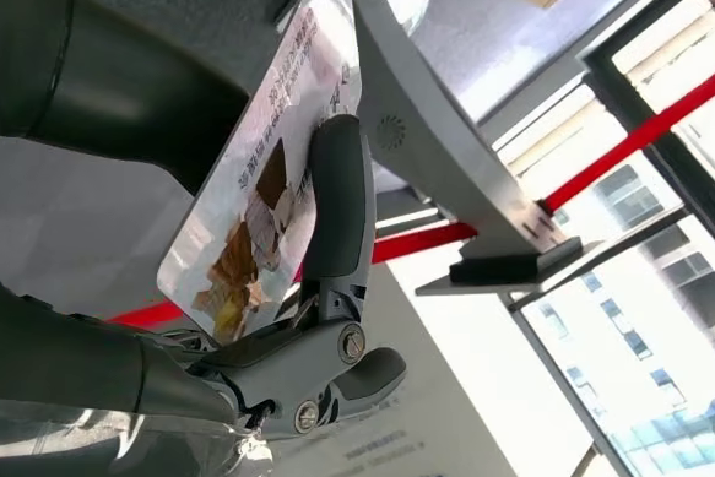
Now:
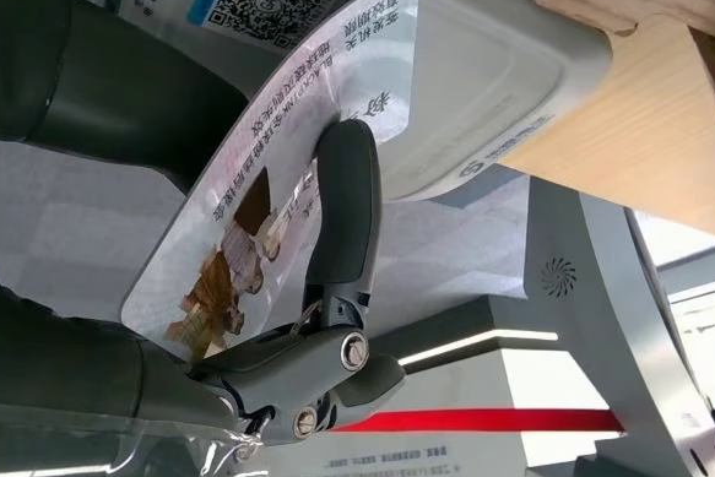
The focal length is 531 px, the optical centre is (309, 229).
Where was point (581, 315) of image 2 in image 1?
[418, 157]
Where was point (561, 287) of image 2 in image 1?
[395, 140]
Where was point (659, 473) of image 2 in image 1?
[506, 251]
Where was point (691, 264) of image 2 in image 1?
[495, 116]
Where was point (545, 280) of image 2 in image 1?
[380, 140]
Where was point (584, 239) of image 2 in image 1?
[400, 93]
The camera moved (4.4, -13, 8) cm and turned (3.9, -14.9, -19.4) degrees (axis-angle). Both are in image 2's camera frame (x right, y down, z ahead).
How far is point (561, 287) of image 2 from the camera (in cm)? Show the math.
Match in image 1: (395, 140)
Lens distortion: small
Corrected for the turn = (395, 140) rotated by (-3.9, 14.9, 19.4) degrees = (564, 231)
Parallax in y = 231 - 287 = -56 px
Pixels from centre = 231 - 229 = 2 px
Depth = (focal length * move down - pixels from centre * move ahead) / parallax = (531 * (-13) - 2 * 8) / (-56) = (-6903 - 16) / (-56) = -6919 / (-56) = 123.6 cm
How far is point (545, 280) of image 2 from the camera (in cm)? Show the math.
Match in image 1: (380, 140)
Lens distortion: small
Corrected for the turn = (380, 140) rotated by (-3.9, 14.9, 19.4) degrees = (547, 226)
Parallax in y = 226 - 280 = -54 px
Pixels from centre = 226 - 229 = -3 px
Depth = (focal length * move down - pixels from centre * move ahead) / parallax = (531 * (-13) - (-3) * 8) / (-54) = (-6903 - (-24)) / (-54) = -6879 / (-54) = 127.4 cm
